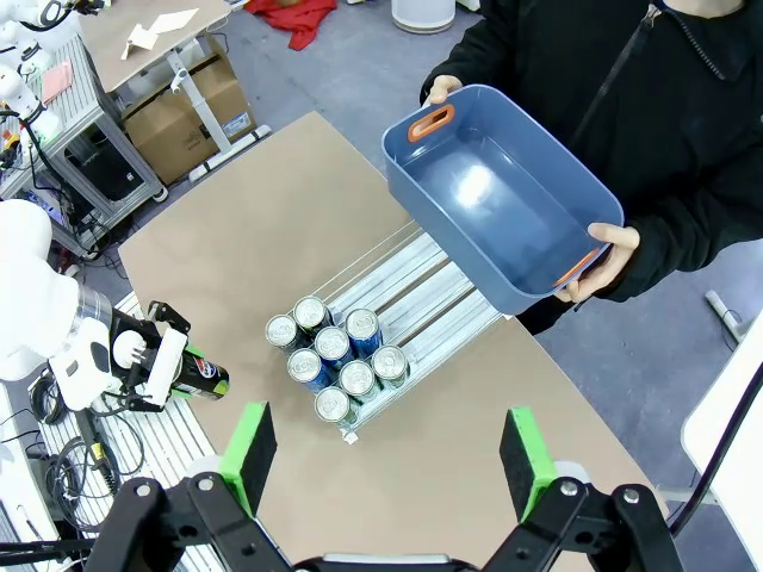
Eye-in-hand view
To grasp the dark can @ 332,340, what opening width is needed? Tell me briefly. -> The physical width of the dark can @ 332,340 comes out to 5.0 cm.
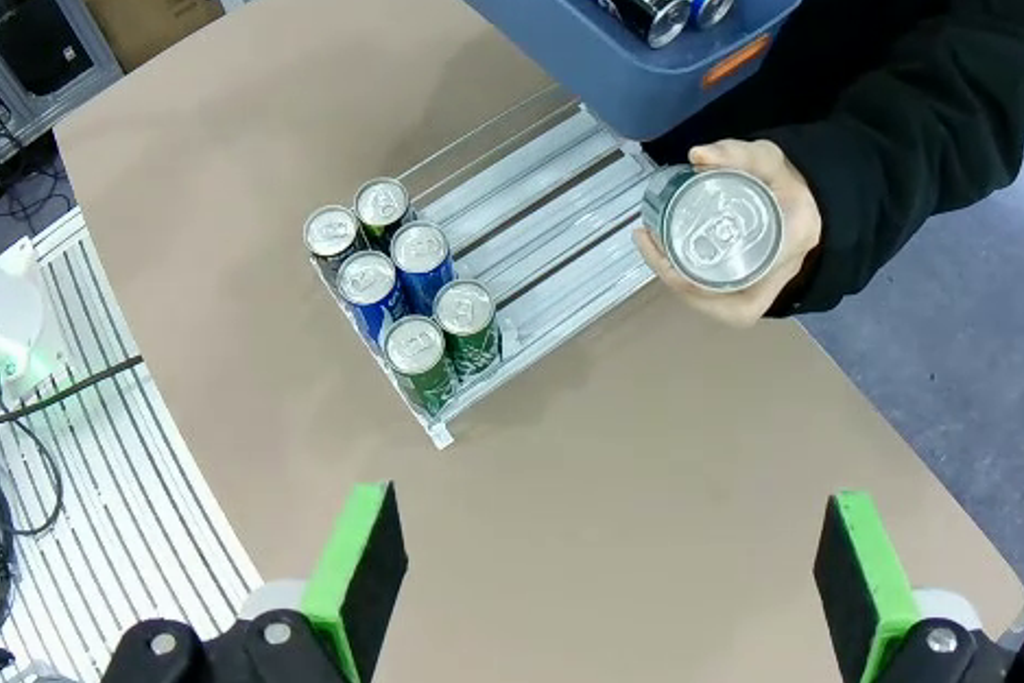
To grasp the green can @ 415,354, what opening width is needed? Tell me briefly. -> The physical width of the green can @ 415,354 comes out to 4.6 cm.
